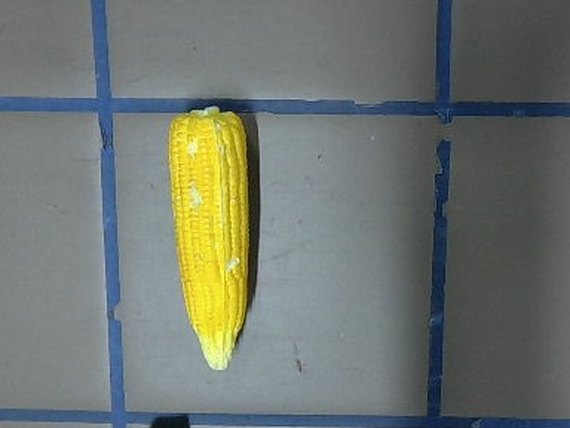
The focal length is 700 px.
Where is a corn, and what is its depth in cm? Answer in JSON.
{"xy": [208, 138], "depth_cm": 38.8}
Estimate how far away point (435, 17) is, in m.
0.41
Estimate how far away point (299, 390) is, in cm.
46.0
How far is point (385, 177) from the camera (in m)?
0.43
